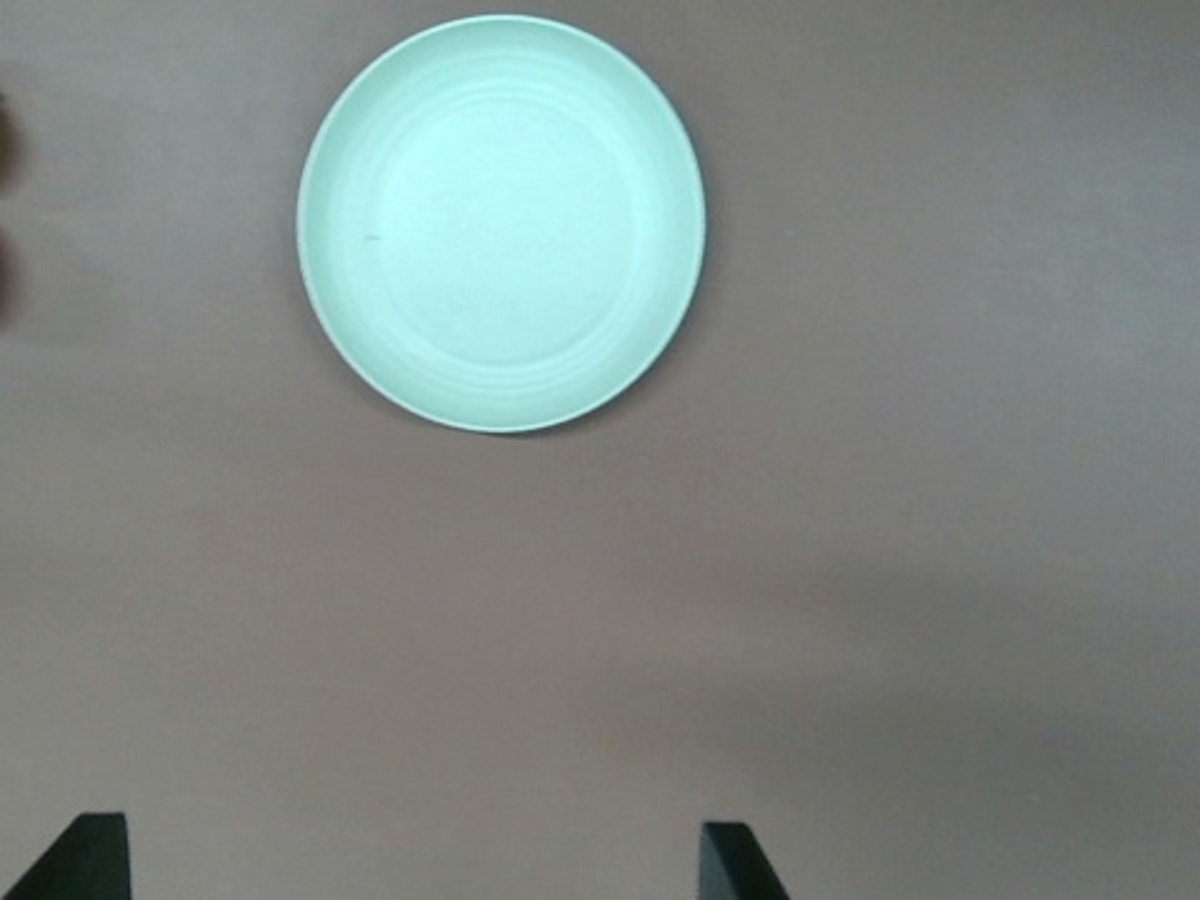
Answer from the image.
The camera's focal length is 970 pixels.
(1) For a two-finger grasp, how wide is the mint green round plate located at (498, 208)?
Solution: About 22.9 centimeters
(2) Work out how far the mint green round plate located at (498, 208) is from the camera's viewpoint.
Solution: About 55.8 centimeters
